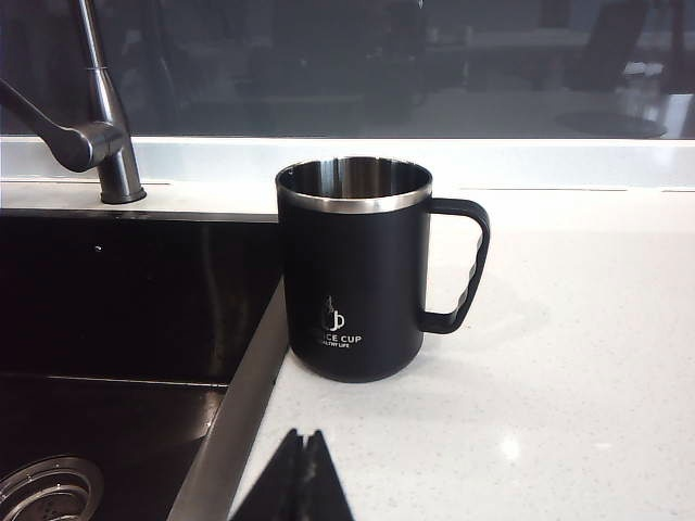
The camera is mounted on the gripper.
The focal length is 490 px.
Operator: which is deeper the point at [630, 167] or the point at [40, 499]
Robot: the point at [630, 167]
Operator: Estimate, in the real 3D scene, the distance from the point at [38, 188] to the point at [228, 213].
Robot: 27 cm
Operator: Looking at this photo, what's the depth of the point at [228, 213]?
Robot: 51 cm
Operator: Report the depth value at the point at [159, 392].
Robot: 56 cm
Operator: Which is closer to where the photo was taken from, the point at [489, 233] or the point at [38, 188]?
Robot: the point at [489, 233]
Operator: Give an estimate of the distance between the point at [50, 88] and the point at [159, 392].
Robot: 38 cm
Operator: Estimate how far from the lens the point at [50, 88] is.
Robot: 59 cm
